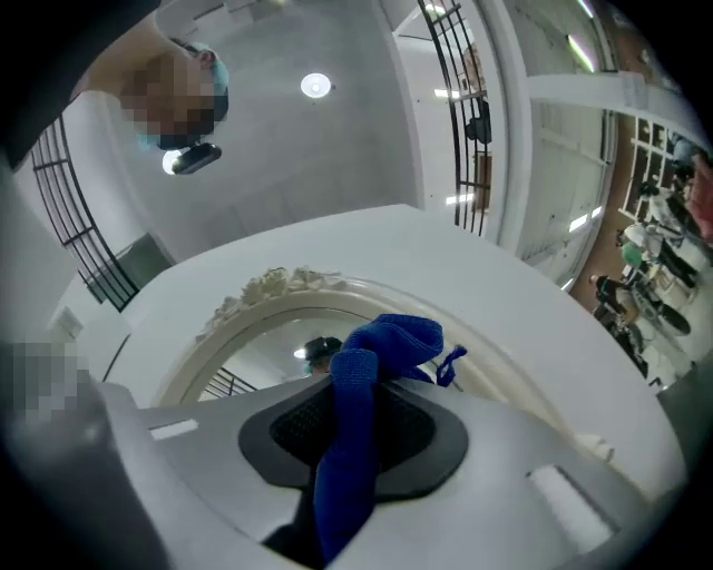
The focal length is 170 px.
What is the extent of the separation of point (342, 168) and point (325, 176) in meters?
0.379

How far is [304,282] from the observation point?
0.277 metres

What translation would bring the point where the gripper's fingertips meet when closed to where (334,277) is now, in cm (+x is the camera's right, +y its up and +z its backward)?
(-2.4, 7.1, -15.3)

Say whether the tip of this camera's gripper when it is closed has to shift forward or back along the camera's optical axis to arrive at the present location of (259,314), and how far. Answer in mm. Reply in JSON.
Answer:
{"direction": "forward", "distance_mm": 181}

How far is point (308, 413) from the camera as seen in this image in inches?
2.68

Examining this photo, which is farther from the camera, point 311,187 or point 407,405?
point 311,187

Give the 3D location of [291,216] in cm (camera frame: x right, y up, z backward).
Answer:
(-144.6, 165.9, -353.7)

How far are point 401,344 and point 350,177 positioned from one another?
3.889 metres

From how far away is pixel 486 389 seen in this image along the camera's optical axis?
4.21 inches

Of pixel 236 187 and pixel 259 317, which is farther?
pixel 236 187

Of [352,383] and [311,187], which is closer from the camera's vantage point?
[352,383]

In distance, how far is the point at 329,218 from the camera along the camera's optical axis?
78.3cm

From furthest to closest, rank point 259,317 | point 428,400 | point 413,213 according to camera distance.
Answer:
point 413,213, point 259,317, point 428,400

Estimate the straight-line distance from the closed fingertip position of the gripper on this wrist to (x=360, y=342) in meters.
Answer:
0.025

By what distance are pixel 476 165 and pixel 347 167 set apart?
237.3 cm

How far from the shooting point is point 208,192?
2633 millimetres

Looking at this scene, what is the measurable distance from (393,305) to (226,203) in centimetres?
439.5

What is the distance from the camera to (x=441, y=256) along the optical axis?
1.076ft

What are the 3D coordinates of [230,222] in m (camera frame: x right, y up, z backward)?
(-2.889, 1.559, -3.239)

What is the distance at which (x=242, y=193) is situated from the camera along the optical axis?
2.921 m

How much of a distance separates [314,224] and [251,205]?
3.544 m

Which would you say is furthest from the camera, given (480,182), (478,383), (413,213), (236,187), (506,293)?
(236,187)

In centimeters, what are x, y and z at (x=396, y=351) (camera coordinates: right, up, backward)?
(2.5, -3.7, -9.6)

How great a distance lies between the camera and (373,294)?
8.63 inches

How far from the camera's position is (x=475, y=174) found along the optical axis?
6.185 ft

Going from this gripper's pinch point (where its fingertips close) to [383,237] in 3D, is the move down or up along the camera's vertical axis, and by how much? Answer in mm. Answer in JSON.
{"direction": "up", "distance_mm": 199}

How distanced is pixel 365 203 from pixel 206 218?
12.216 ft
